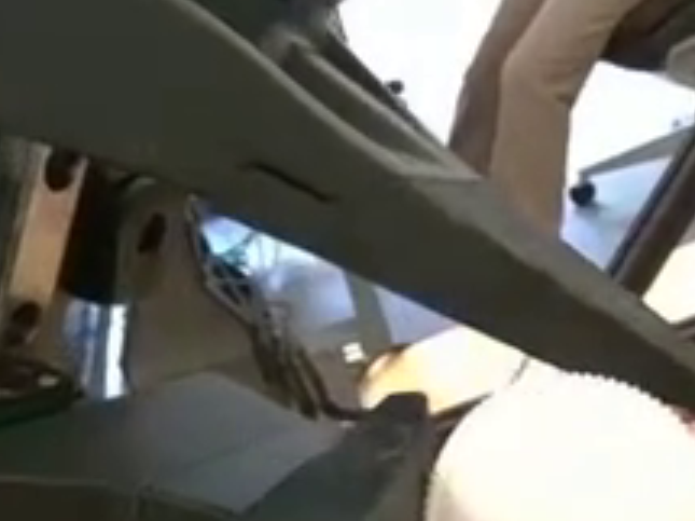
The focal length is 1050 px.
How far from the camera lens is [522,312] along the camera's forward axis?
0.097 metres

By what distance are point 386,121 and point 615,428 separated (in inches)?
1.85

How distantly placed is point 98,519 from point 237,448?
20 mm

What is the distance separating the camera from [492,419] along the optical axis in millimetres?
88

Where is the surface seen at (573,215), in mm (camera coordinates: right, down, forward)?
(545, -109, 2467)

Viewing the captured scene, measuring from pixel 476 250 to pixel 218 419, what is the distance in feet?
0.165

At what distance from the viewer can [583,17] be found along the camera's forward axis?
1978 mm

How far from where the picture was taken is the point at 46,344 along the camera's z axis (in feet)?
0.445

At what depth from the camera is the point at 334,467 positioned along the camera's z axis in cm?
8.7

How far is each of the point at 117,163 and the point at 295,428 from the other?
4.6 cm

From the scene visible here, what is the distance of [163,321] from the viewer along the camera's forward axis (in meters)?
0.504

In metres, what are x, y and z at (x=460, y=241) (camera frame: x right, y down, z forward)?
(0.011, -0.002, 0.097)

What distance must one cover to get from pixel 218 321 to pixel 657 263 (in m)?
0.231

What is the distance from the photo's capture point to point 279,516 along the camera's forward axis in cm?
7.8

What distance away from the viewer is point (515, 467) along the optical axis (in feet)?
0.284

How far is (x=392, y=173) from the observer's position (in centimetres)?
9.7

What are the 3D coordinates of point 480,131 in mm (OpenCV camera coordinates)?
(279, -268, 2160)

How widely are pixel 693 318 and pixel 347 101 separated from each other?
0.582 m
